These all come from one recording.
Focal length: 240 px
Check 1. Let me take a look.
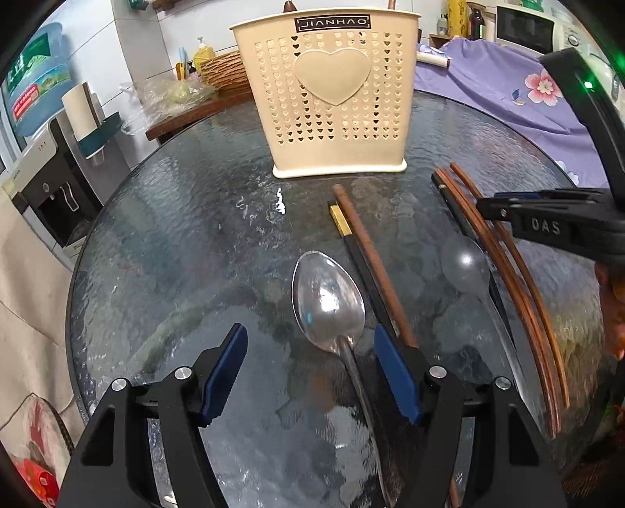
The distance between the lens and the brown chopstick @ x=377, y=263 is 15 centimeters.
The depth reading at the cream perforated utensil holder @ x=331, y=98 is 16 centimeters.
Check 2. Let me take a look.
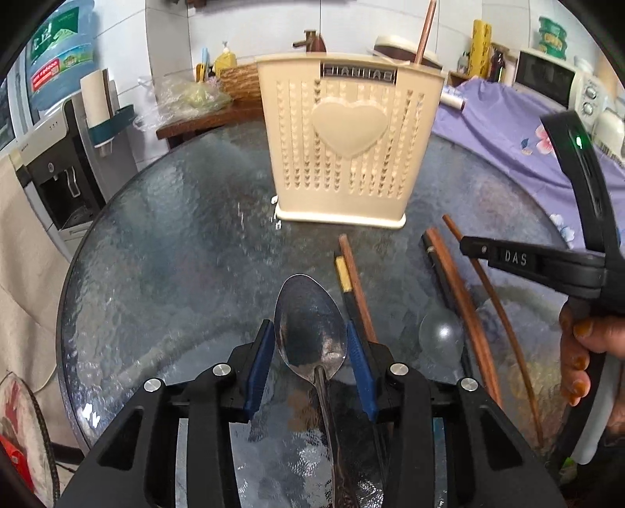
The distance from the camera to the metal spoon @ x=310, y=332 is 11 centimeters.
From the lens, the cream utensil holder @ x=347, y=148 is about 17 centimeters away.
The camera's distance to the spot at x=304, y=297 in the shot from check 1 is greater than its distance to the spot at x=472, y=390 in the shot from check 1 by 6 centimeters.
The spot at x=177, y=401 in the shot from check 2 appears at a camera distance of 6 centimeters.
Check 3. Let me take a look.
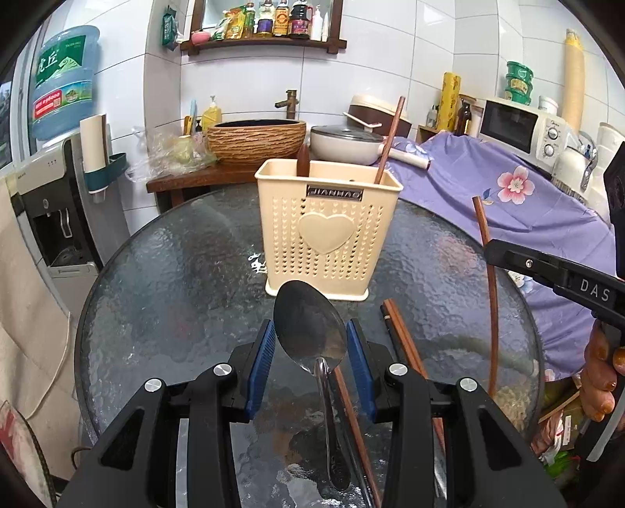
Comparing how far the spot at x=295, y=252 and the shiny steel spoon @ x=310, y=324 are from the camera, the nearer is the shiny steel spoon @ x=310, y=324.
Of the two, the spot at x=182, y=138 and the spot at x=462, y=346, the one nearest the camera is the spot at x=462, y=346.
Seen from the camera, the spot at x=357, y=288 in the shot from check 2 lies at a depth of 18 centimeters.
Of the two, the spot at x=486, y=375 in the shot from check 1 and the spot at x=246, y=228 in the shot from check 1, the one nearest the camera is the spot at x=486, y=375 in the shot from check 1.
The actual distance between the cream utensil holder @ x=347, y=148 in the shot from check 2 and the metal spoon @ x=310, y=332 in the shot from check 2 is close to 14 centimeters.
